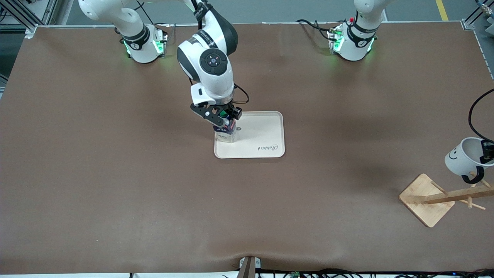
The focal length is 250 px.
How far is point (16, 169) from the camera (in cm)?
109.8
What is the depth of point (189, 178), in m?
1.08
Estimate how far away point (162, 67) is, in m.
1.28
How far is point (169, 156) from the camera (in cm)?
111.1
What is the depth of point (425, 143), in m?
1.11
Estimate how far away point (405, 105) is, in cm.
117.7
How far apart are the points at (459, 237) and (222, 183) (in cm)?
94.0
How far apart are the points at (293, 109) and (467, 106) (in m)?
0.80
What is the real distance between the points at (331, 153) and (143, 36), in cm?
99.1
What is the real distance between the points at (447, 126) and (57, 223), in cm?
170.9
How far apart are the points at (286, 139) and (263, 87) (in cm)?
28.9
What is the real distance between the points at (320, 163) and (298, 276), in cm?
44.7
